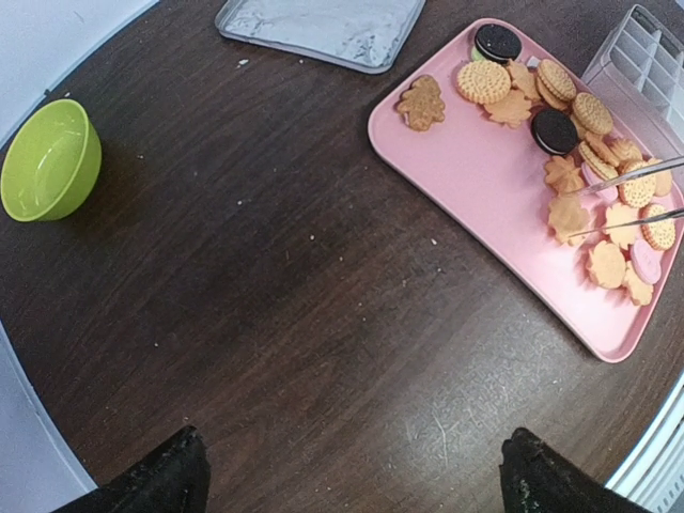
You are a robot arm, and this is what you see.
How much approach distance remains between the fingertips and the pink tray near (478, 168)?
around 0.222 metres

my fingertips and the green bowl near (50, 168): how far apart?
around 0.366 metres

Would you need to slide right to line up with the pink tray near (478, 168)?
yes

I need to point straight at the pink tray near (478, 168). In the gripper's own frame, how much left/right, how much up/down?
0.100 metres to the right / 0.048 metres up

